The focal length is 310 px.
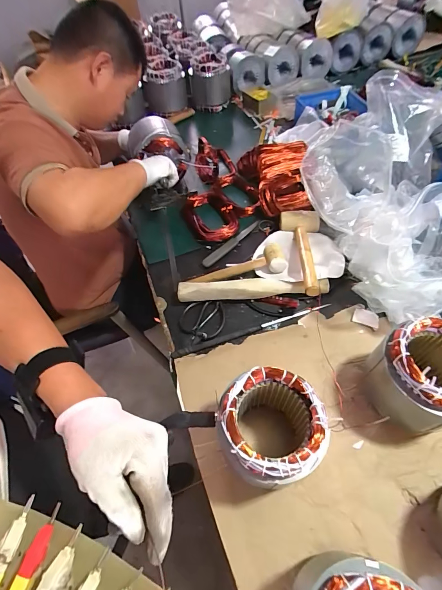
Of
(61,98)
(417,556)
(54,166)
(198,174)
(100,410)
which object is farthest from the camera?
(198,174)

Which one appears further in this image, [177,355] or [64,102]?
[64,102]

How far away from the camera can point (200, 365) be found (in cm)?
66.1

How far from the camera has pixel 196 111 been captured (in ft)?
4.325

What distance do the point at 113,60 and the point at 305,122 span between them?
2.100ft

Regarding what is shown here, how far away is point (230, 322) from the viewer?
27.50 inches

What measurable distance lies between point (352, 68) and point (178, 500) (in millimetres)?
1982

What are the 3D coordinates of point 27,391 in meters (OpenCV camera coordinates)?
(-0.205, 0.103, 0.330)

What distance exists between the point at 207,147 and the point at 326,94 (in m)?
0.548

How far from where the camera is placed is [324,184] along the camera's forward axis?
694mm

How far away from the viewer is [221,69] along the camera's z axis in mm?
1213

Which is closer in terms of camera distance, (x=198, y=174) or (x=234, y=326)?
(x=234, y=326)

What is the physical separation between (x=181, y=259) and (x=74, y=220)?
0.325m

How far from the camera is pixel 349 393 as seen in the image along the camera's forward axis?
0.600 metres

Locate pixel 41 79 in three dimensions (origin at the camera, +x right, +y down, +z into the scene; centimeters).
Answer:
(-43.6, -52.3, 75.4)

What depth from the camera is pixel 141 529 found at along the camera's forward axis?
259 mm

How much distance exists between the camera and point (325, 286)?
0.687m

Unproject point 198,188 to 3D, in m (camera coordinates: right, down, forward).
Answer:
(-0.072, -0.332, 0.974)

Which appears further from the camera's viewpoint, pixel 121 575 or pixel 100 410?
pixel 100 410

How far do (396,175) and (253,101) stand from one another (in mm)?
740

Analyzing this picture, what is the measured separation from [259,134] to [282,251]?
0.664 m

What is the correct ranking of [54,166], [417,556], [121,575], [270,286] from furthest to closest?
[270,286] → [54,166] → [417,556] → [121,575]

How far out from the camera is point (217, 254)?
0.830 m
